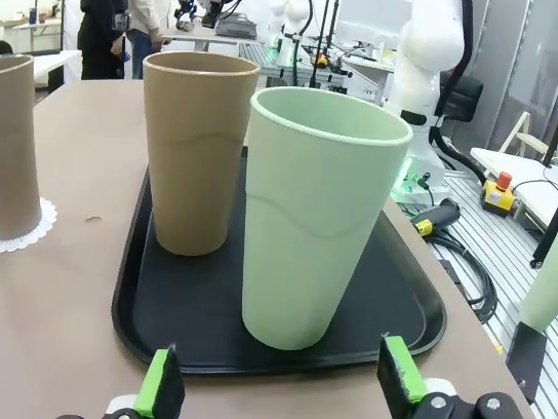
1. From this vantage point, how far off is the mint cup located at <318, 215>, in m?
about 0.176 meters
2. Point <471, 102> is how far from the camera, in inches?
about 94.7 inches
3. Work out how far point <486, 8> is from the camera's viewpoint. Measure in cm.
about 269.7 centimeters
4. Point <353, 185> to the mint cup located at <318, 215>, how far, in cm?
about 2.2 centimeters
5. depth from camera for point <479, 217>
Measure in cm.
about 78.5 centimeters
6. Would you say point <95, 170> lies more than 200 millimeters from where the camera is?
yes
